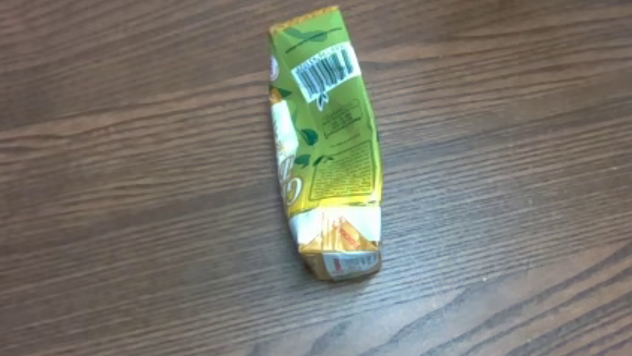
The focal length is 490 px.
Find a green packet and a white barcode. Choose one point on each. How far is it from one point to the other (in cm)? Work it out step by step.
Green packet: at (323, 118), depth ≈ 24.0 cm
White barcode: at (330, 66), depth ≈ 23.9 cm
Offset across the image ≈ 2.6 cm
Depth offset = 24.0 - 23.9 = 0.1 cm
Straight-line distance = sqrt(offset across the image^2 + depth offset^2) = sqrt(2.6^2 + 0.1^2) = 2.6 cm
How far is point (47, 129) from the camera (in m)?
0.289
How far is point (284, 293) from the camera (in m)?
0.268
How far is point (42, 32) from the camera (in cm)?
30.7
